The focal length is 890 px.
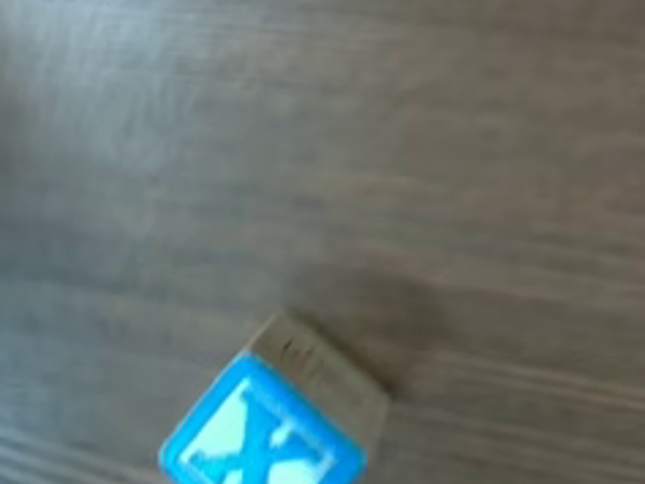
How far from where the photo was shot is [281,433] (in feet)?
0.530

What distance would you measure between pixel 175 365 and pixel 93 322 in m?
0.021

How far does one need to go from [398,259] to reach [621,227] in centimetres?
4.3

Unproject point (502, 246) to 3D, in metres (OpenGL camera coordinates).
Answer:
(0.035, 0.000, -0.178)

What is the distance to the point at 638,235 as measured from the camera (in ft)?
0.566

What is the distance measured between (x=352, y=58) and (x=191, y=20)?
3.5cm

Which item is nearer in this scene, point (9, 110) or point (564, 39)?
point (564, 39)

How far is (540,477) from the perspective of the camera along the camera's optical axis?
18.6cm

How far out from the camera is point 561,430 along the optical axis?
183mm

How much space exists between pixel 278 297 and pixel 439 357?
0.035 metres

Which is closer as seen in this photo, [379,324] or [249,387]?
[249,387]

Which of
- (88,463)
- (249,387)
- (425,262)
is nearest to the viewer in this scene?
(249,387)

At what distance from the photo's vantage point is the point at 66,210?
196mm

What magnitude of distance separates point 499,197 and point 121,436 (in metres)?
0.100

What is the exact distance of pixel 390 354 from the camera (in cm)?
18.7

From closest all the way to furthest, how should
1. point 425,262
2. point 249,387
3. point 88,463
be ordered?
point 249,387, point 425,262, point 88,463

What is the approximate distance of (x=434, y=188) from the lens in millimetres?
178

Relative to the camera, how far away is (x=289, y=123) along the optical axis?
18.2 centimetres

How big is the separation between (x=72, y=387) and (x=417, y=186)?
9.2cm

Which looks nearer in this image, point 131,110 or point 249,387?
point 249,387

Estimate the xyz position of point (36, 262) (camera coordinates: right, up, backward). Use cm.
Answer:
(-6.5, -0.5, -20.0)

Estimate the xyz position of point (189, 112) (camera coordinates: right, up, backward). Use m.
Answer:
(-0.029, 0.028, -0.186)

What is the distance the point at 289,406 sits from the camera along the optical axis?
16.1cm
